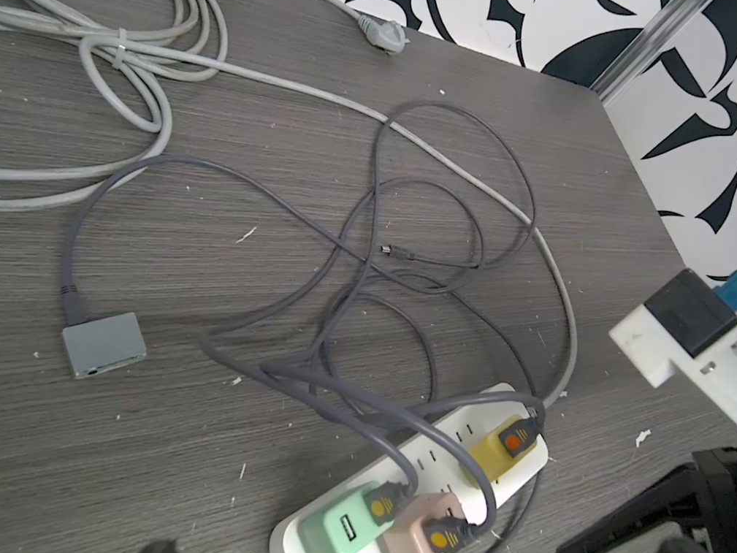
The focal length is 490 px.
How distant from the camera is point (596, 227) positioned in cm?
66.0

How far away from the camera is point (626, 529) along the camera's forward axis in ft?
0.67

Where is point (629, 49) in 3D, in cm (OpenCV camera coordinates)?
(48.0, -38.8, 87.2)

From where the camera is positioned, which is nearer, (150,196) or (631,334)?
(631,334)

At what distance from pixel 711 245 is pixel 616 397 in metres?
0.42

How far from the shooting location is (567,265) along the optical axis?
58.6 centimetres

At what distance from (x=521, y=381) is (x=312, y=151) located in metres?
0.29

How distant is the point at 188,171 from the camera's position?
0.41 metres

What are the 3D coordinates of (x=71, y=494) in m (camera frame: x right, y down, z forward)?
(-0.161, 0.112, 0.278)

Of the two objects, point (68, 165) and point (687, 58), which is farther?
point (687, 58)

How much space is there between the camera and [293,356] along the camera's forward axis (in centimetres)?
36.9

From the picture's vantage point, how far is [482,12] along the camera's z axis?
28.90 inches

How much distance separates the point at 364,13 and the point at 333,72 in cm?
14.1

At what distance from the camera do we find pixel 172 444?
311 mm

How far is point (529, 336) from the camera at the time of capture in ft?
1.63

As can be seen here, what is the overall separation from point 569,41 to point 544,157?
279 mm

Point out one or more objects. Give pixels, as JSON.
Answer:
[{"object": "coiled pale-grey cable", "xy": [120, 50]}]

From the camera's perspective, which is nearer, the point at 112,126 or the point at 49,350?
the point at 49,350
